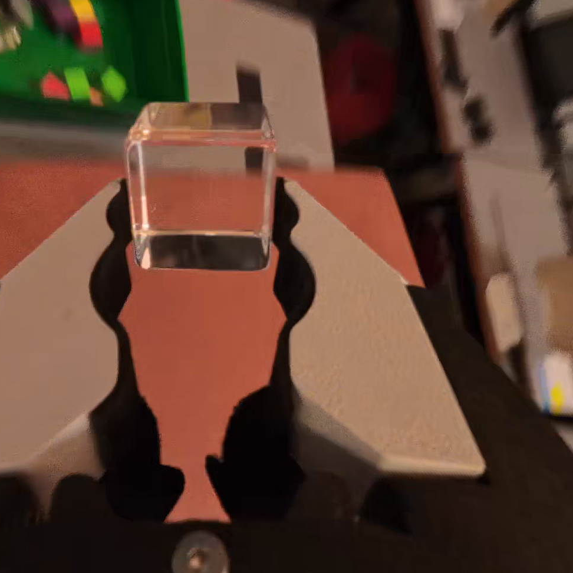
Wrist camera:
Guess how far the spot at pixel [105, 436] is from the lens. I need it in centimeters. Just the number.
7.0
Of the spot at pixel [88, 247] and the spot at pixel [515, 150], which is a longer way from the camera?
spot at pixel [515, 150]
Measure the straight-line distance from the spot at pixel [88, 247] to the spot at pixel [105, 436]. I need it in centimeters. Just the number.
4.4
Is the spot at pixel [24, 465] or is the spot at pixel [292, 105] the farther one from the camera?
spot at pixel [292, 105]
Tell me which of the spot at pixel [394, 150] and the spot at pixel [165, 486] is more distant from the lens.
spot at pixel [394, 150]
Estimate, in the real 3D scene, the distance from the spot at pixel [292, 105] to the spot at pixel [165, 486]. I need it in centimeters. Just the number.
67.7
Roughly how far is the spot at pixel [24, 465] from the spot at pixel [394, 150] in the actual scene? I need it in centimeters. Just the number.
297.0
